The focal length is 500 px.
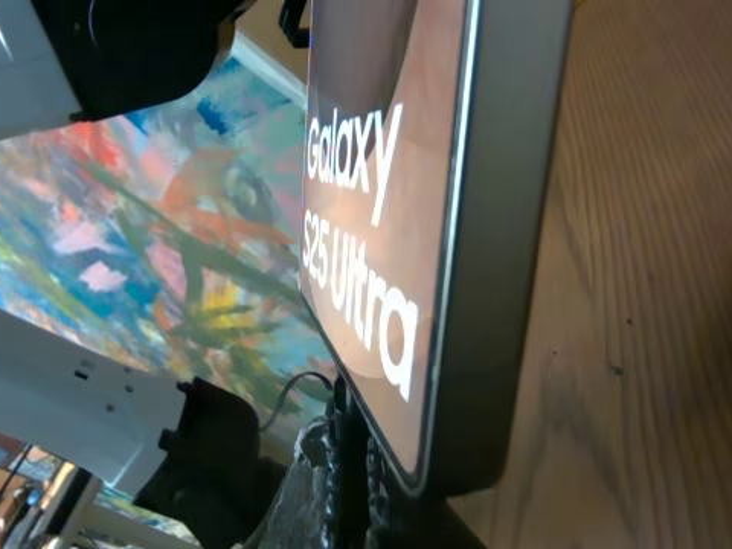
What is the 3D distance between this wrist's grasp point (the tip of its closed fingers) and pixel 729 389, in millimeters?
227

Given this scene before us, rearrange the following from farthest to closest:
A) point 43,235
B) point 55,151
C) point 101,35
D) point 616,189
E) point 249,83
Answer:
point 43,235 > point 55,151 > point 249,83 > point 616,189 > point 101,35

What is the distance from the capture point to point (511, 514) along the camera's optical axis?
29.1cm

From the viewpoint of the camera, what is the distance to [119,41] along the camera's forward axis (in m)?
0.18

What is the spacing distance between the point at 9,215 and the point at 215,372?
673 millimetres

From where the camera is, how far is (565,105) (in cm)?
49.3

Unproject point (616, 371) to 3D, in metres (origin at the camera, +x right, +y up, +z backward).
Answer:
(0.143, -0.055, -0.289)

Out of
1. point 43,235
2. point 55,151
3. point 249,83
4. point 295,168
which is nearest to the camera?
point 249,83

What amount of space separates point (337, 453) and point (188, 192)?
37.50 inches

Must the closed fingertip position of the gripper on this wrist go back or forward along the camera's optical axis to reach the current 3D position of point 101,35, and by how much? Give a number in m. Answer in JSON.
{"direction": "forward", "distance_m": 0.080}

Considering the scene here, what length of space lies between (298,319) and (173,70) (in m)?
1.01

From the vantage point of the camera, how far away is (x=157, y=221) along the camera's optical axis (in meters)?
1.02

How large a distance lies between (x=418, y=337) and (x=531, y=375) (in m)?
0.31

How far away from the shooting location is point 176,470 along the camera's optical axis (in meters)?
0.31

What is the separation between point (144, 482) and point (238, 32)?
623mm

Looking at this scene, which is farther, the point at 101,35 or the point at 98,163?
the point at 98,163

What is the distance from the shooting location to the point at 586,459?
0.27 metres

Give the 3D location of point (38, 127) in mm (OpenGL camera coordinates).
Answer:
(-137, 62, -198)

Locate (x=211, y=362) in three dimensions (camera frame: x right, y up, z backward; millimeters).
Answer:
(-448, -253, -1407)

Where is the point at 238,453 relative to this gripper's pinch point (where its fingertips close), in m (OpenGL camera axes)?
(-0.082, -0.089, -0.242)

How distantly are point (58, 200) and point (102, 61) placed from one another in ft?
3.34

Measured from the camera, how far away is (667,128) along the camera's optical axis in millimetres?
364

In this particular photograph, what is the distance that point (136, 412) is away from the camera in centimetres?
30.4

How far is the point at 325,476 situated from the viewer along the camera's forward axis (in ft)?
0.23

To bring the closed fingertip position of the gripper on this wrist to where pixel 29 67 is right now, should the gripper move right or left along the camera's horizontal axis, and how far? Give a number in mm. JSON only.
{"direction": "left", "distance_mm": 123}

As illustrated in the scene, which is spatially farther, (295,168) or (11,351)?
(295,168)

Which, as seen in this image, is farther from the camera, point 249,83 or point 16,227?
point 16,227
